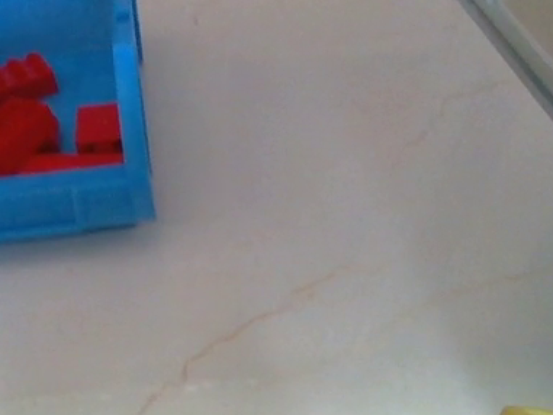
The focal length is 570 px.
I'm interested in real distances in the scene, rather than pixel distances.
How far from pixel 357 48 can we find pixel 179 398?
1.095 feet

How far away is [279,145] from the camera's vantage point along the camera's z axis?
0.400 meters

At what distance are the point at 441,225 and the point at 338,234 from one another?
62 millimetres

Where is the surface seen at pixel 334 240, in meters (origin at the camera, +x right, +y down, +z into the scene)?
(0.033, 0.019, 0.343)

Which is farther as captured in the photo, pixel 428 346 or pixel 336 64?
pixel 336 64

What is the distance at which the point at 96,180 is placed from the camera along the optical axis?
29.0 centimetres

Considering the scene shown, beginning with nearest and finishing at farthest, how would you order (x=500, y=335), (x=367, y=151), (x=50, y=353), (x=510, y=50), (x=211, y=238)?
(x=50, y=353) < (x=500, y=335) < (x=211, y=238) < (x=367, y=151) < (x=510, y=50)

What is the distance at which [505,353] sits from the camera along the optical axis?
297 mm

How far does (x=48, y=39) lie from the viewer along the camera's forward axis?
0.435 meters

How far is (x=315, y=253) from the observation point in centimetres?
33.5

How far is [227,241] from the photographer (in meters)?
0.338

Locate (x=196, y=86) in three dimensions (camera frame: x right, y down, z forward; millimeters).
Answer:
(-63, -94, 444)

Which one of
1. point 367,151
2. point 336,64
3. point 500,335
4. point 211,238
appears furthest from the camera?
point 336,64

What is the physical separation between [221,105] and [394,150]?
12.9 cm

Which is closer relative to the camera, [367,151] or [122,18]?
[122,18]

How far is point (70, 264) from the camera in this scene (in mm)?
318

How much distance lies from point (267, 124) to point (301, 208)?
8.5 cm

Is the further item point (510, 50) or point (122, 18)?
point (510, 50)

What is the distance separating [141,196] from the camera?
301 millimetres

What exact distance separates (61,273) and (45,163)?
67mm

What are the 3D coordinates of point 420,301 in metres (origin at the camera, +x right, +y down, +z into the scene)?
(0.076, 0.051, 0.317)

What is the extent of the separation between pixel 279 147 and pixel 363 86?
0.098 m

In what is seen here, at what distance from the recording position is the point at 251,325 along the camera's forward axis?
0.299m
